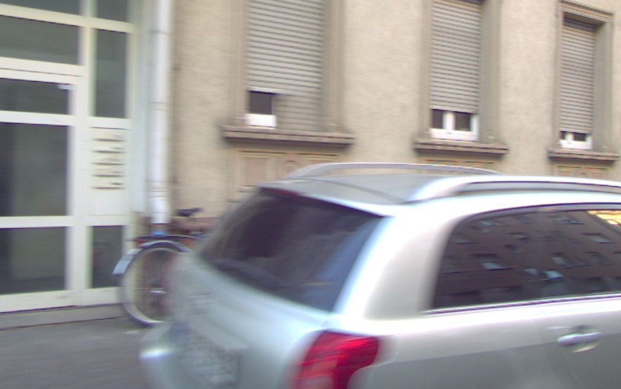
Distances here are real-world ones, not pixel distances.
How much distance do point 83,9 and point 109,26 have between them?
28 cm

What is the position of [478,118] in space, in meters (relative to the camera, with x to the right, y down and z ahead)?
(2.24, -0.97, 7.77)

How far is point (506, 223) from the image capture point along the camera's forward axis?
8.24 feet

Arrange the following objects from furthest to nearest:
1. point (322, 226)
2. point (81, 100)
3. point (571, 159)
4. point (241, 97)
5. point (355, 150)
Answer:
point (571, 159)
point (355, 150)
point (241, 97)
point (81, 100)
point (322, 226)

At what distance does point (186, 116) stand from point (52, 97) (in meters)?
2.28

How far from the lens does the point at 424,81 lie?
7.16 metres

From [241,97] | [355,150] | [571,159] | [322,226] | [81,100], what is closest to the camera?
[322,226]

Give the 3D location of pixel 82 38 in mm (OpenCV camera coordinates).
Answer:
(-2146, -1418, 5411)

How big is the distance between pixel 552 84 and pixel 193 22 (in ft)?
17.6

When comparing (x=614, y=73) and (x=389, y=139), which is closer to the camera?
(x=389, y=139)

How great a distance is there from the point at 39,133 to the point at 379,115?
3.98 metres

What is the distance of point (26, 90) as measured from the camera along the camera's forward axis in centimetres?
671

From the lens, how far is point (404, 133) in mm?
6984

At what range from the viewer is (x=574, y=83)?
8.85m

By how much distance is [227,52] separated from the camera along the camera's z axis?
5.75m

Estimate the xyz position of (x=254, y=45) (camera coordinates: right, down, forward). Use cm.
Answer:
(-60, -152, 612)

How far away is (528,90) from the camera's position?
8082 millimetres

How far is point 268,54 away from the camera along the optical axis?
244 inches

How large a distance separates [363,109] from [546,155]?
3.25 meters

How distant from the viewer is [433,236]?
7.13ft

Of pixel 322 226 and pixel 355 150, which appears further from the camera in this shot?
pixel 355 150

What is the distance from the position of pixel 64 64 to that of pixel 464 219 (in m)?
4.36

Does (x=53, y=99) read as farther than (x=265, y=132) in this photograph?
Yes
